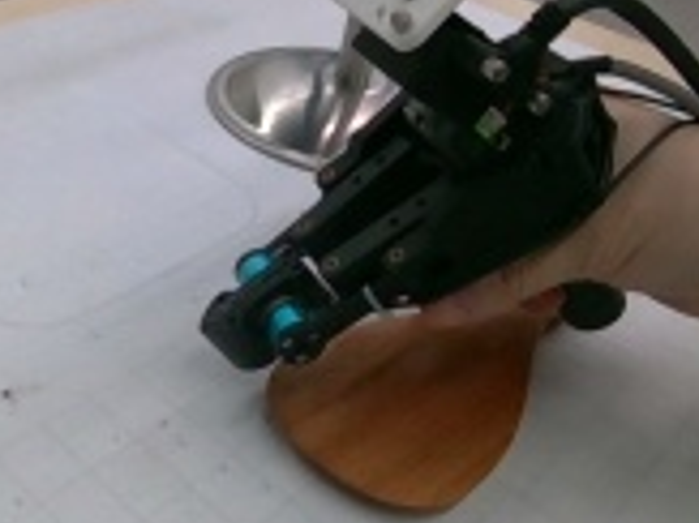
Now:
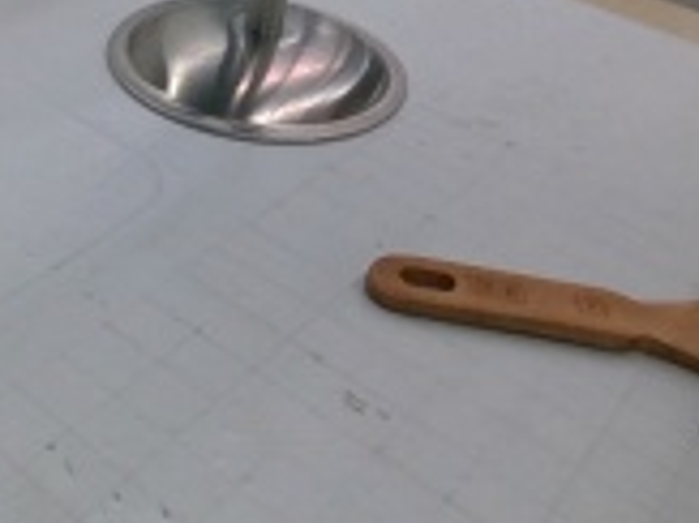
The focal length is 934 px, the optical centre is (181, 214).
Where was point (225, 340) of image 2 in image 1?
hidden
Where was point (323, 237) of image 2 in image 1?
hidden
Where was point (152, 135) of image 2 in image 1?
[247, 166]
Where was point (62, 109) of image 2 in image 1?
[167, 139]
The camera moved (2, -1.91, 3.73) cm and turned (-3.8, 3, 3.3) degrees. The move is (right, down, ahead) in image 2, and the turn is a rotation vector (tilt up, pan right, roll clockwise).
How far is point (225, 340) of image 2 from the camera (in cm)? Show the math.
Match in image 1: hidden, so can't triangulate
Depth ≈ 31.2 cm
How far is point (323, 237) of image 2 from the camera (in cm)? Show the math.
Match in image 1: hidden, so can't triangulate
Depth ≈ 36.1 cm
